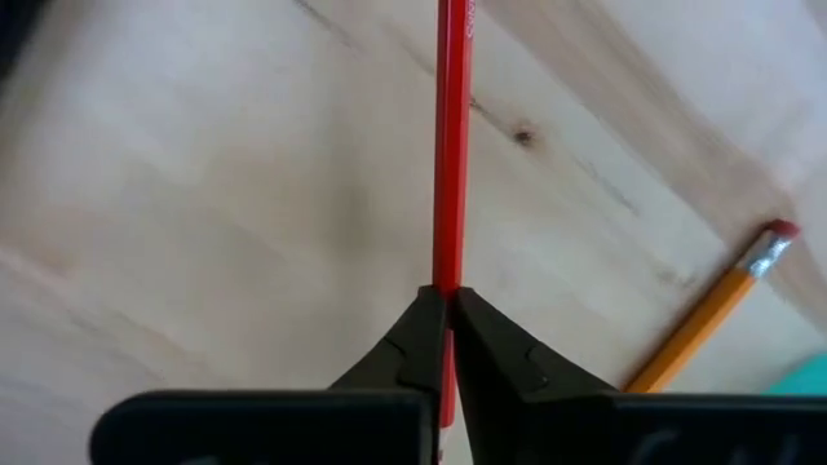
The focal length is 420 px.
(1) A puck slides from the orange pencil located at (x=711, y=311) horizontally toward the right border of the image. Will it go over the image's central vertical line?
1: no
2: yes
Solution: 1
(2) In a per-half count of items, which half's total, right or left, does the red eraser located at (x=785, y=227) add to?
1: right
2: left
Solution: 1
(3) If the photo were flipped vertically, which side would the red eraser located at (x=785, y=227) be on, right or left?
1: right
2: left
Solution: 1
